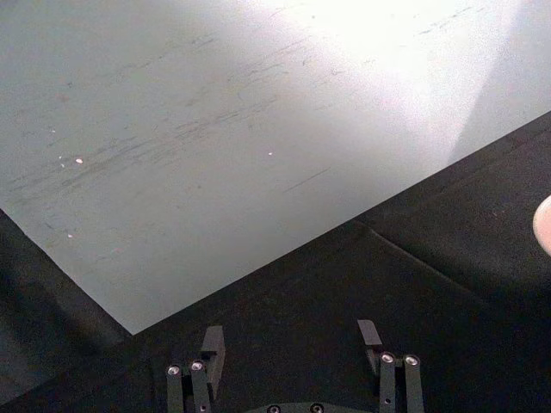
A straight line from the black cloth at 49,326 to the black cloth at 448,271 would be 578 mm long.
